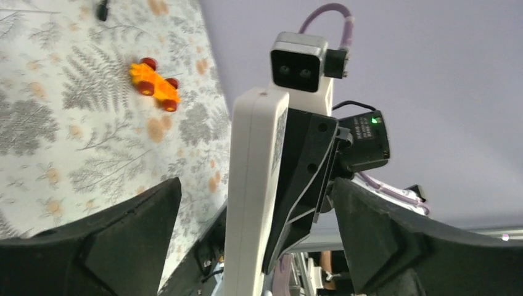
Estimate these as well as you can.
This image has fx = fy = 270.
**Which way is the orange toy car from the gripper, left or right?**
left

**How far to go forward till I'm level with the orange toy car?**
28 cm

